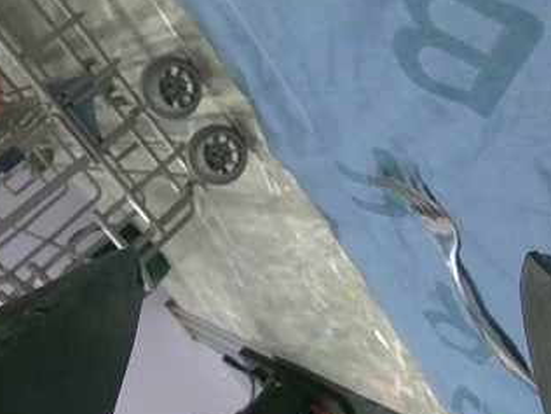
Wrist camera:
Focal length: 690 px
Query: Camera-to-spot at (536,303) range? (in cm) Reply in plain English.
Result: I'd say 13.3 cm.
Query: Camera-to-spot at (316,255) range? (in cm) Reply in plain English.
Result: I'd say 46.2 cm.
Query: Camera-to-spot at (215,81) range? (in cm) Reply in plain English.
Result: I'd say 38.8 cm.
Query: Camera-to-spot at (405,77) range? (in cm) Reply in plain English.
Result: I'd say 25.1 cm.
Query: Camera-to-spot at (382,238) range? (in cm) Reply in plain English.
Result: I'd say 35.6 cm.
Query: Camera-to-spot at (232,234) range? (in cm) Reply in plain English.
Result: I'd say 56.0 cm.
